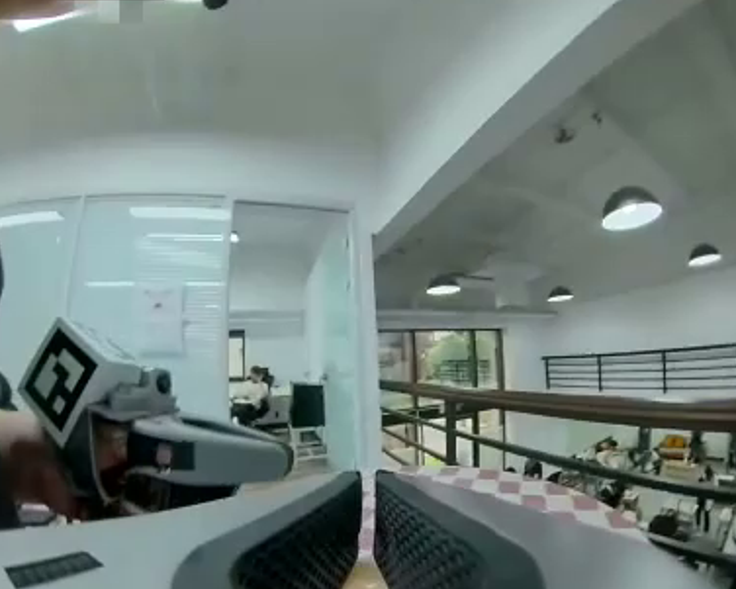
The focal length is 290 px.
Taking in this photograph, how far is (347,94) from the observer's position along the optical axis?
2377 mm

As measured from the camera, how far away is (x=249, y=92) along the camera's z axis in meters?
2.091

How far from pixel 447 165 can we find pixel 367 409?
1621 mm

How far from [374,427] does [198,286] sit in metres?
1.531

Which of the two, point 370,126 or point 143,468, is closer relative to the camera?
point 143,468

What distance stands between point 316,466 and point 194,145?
316.8cm

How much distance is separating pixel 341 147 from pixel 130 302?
1.908 metres

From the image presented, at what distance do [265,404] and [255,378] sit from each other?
44.0 cm

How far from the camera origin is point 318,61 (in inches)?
79.73

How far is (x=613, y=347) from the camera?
15.243 feet

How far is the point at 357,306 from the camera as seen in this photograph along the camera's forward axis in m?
2.093

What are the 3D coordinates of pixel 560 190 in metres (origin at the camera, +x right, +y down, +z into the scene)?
(2.561, -1.442, 3.466)

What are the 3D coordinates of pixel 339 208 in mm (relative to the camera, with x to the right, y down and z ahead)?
(-213, -651, 2189)

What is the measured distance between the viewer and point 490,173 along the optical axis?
3270 mm

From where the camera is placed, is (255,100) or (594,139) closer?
(255,100)

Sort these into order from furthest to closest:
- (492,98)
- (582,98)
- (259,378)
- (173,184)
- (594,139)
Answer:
(259,378), (594,139), (582,98), (173,184), (492,98)

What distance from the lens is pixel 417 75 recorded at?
176.6cm

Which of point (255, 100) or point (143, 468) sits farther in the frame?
point (255, 100)

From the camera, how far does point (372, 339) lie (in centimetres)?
208.6

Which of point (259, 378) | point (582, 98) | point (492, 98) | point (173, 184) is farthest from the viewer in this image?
point (259, 378)

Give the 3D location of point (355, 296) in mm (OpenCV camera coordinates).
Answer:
(-91, 13, 2105)

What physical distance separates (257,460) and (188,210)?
2116 mm

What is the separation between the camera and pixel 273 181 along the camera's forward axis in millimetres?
2055
